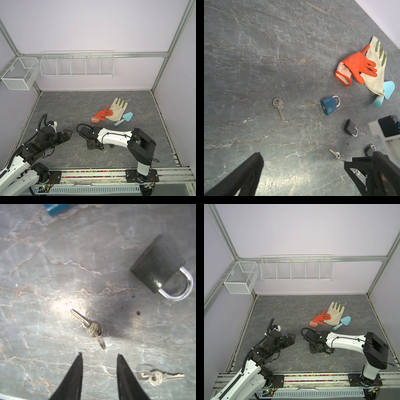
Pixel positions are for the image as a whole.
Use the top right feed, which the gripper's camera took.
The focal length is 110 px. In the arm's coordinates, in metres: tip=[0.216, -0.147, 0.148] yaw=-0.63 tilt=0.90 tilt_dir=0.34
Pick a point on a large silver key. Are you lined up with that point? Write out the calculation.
Large silver key: pixel (278, 106)
Going straight down, the gripper lands at: (270, 141)
Error right in the image ≈ 0.010 m
Error up in the image ≈ 0.062 m
Image right, in the arm's axes = (cos(yaw), sin(yaw)) = (cos(-0.63), sin(-0.63)) = (0.808, -0.589)
Image up, in the arm's axes = (-sin(yaw), cos(yaw)) = (0.589, 0.808)
Move = error right × image right + error up × image up = 0.010 × (0.808, -0.589) + 0.062 × (0.589, 0.808) = (0.045, 0.044) m
Goal = tip + move = (0.216, -0.147) + (0.045, 0.044) = (0.261, -0.103) m
Distance to move = √(0.045² + 0.044²) = 0.063 m
Lined up (within 0.02 m)? 0.063 ≥ 0.02, so no
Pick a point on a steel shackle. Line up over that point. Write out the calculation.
Steel shackle: pixel (339, 101)
Going straight down, the gripper lands at: (270, 141)
Error right in the image ≈ 0.174 m
Error up in the image ≈ 0.087 m
Image right, in the arm's axes = (cos(yaw), sin(yaw)) = (cos(-0.63), sin(-0.63)) = (0.808, -0.589)
Image up, in the arm's axes = (-sin(yaw), cos(yaw)) = (0.589, 0.808)
Move = error right × image right + error up × image up = 0.174 × (0.808, -0.589) + 0.087 × (0.589, 0.808) = (0.192, -0.032) m
Goal = tip + move = (0.216, -0.147) + (0.192, -0.032) = (0.408, -0.179) m
Distance to move = √(0.192² + (-0.032)²) = 0.195 m
Lined up to begin with (within 0.02 m)? 0.195 ≥ 0.02, so no
